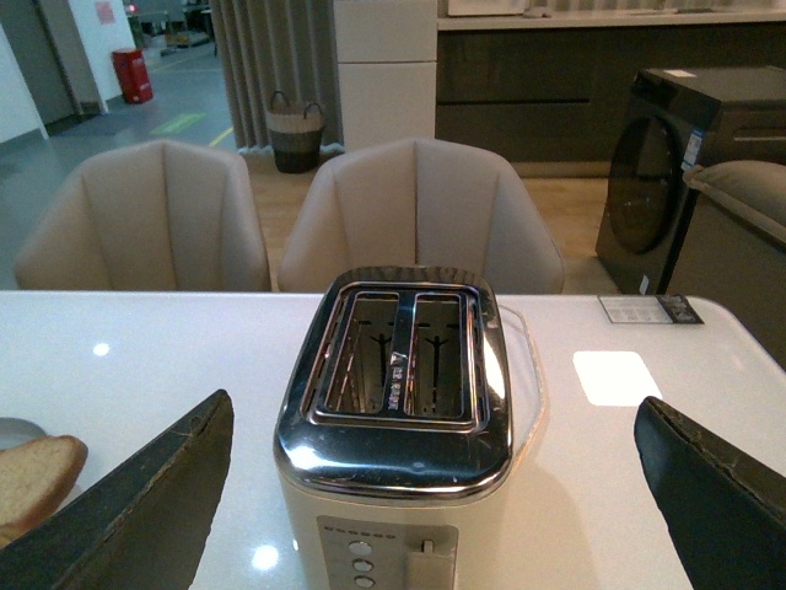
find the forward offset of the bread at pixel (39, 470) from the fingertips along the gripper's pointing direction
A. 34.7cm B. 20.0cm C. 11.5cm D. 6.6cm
B. 20.0cm

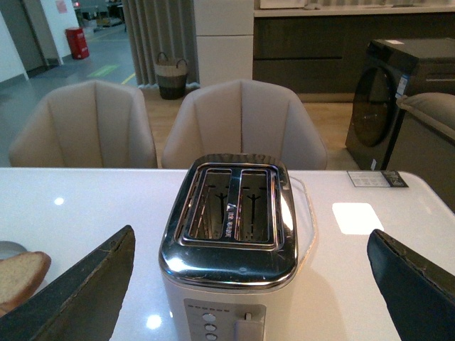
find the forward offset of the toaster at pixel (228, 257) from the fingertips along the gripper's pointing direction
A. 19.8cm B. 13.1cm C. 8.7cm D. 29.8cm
B. 13.1cm

